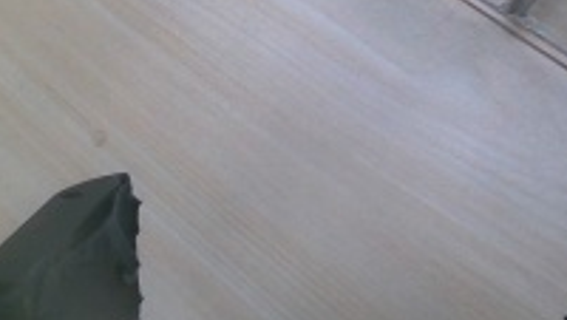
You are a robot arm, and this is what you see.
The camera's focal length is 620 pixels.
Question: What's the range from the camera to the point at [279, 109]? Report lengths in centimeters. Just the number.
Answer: 20.7

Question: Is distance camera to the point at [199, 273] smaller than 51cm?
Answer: Yes

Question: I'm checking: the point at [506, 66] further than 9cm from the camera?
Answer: Yes

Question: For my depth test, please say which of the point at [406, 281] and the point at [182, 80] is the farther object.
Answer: point at [182, 80]

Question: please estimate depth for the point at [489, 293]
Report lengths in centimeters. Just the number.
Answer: 18.1

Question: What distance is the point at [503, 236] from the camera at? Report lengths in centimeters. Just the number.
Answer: 18.2

